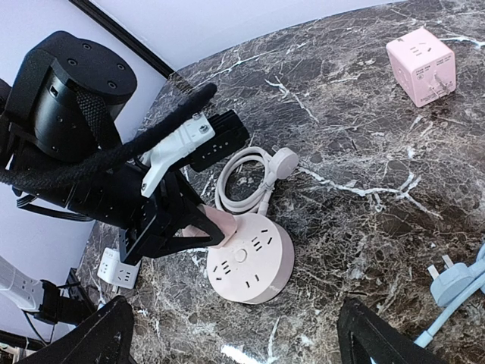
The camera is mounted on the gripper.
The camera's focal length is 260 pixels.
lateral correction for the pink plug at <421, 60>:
Right.
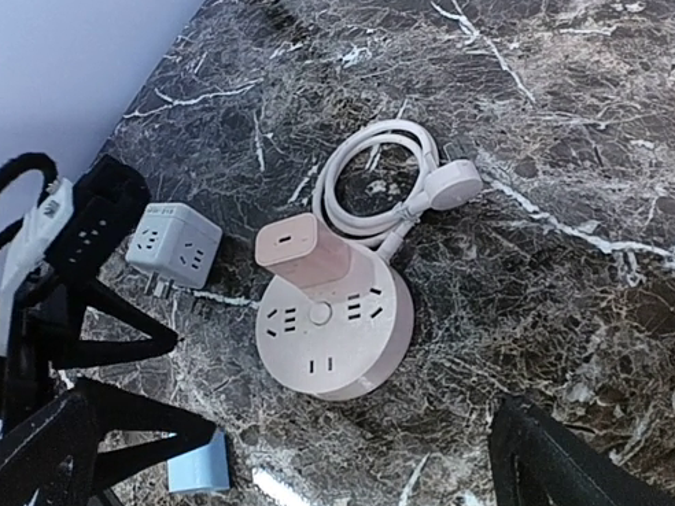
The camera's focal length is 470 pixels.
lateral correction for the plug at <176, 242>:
Left.
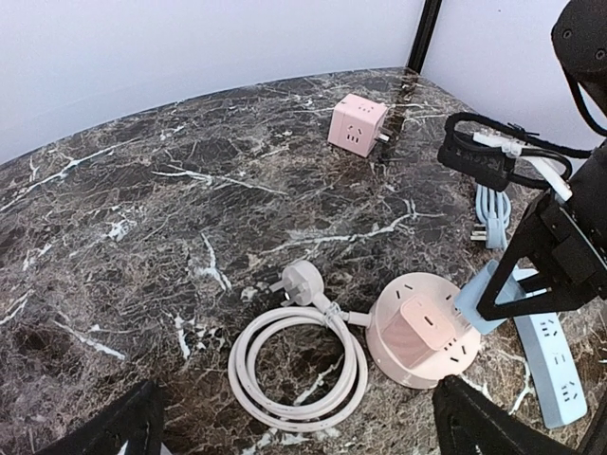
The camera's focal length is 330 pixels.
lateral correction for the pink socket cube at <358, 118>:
Right.
